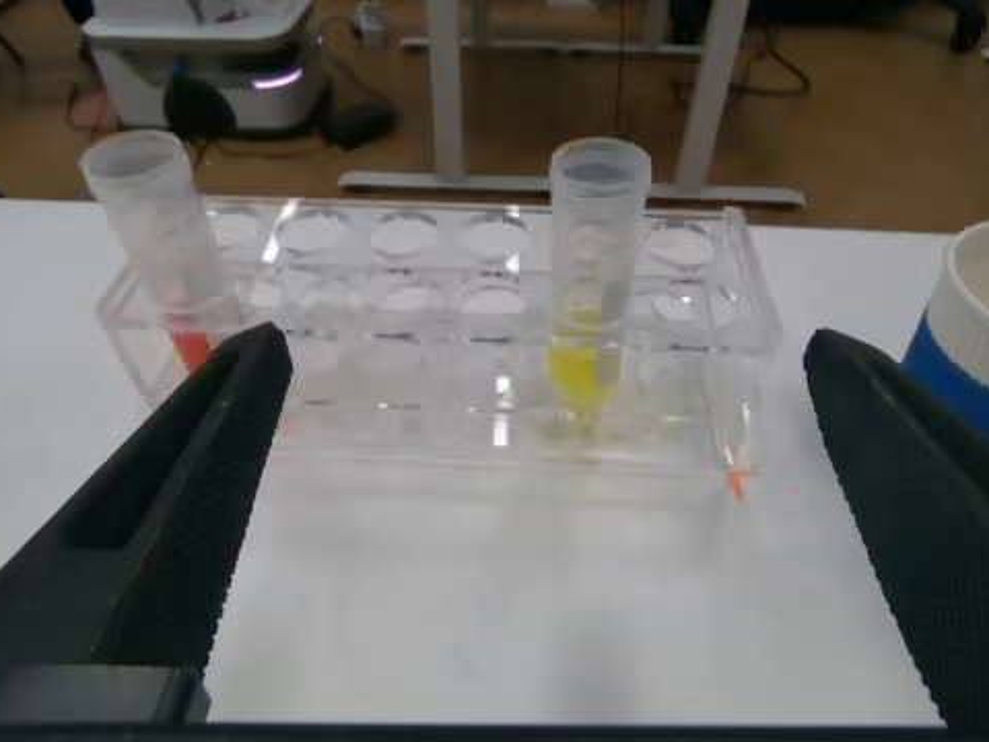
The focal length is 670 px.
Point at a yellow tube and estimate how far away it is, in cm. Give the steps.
Position in the image: (594, 268)
Opposite edges: (553, 282), (632, 283)
Span in the image = √((632 - 553)² + (283 - 282)²) = 79 px
Actual span ≈ 2.6 cm
Distance from the camera = focal length · actual span / span in the image = 670 · 2.6 / 79 = 22.1 cm
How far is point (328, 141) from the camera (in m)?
1.899
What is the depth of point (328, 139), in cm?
189.3
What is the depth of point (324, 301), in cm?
25.6
